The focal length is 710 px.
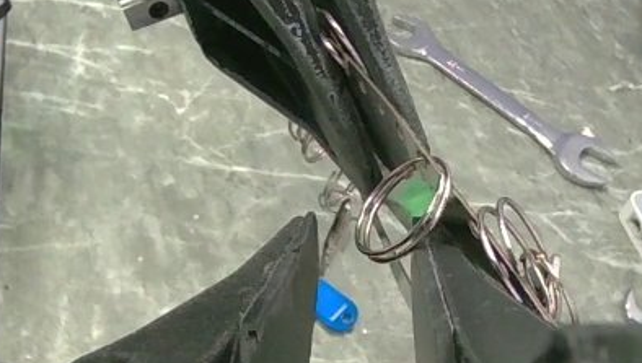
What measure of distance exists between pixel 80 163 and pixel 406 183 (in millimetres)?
368

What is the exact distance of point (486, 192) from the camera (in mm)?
509

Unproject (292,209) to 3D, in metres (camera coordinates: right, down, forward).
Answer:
(-0.018, 0.018, 0.481)

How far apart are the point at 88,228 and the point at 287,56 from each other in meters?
0.315

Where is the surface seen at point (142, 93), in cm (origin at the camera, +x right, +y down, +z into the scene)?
(-12.9, -6.5, 53.0)

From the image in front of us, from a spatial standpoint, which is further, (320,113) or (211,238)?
(211,238)

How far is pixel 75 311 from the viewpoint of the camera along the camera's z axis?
42.3cm

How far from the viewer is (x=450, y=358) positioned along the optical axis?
7.8cm

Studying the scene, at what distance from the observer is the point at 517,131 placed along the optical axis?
1.803 feet

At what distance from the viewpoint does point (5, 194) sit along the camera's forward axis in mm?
466

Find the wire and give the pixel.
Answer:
[440, 191]

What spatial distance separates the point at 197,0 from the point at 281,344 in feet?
0.401

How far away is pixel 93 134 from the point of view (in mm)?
503

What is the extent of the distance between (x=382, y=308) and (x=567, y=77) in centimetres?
28.9

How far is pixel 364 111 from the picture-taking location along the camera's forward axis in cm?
17.1

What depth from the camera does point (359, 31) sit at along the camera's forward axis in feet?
0.550

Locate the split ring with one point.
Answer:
(401,207)

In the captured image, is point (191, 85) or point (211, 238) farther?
point (191, 85)
